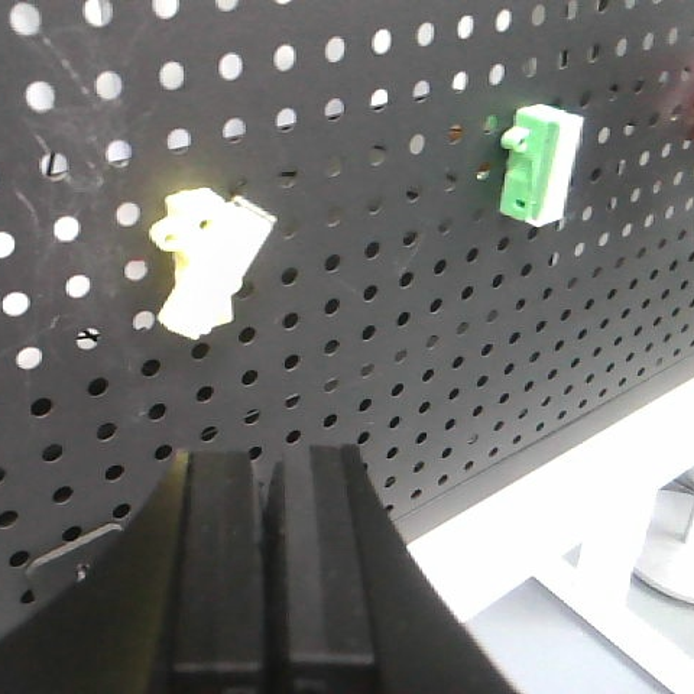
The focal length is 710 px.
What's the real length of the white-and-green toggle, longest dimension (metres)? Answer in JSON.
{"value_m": 0.038}

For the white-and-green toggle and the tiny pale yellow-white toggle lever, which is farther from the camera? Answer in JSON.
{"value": "white-and-green toggle"}

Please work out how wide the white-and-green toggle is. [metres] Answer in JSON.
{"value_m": 0.021}

